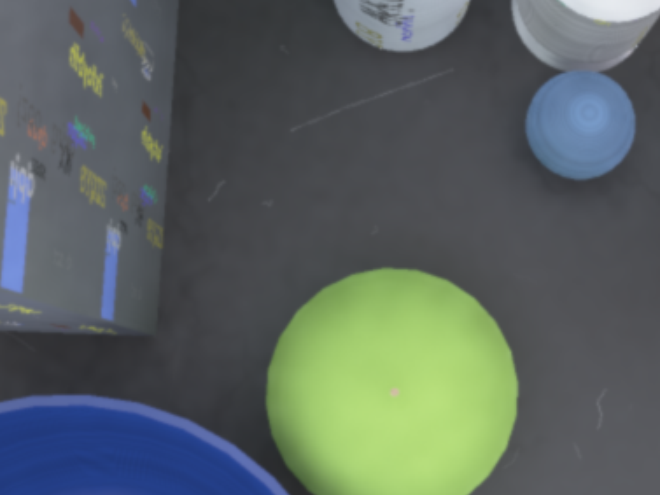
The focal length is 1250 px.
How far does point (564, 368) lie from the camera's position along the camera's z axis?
462 millimetres

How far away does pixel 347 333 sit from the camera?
1.294 ft

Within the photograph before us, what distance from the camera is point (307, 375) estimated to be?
0.396 meters

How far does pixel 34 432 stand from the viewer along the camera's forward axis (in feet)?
1.383
